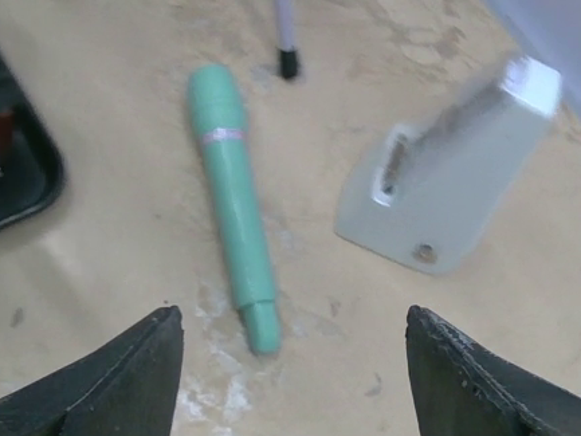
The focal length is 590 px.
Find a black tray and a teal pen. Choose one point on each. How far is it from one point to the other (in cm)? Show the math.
Black tray: at (10, 197), depth ≈ 43.8 cm
Teal pen: at (219, 121), depth ≈ 46.0 cm
Difference across the image ≈ 16.7 cm
Depth difference = 46.0 − 43.8 = 2.2 cm
Distance = √(difference across the image² + depth difference²) = √(16.7² + 2.2²) = 16.8 cm
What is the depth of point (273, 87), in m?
0.533
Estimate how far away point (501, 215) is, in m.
0.547
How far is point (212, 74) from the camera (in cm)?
47.1
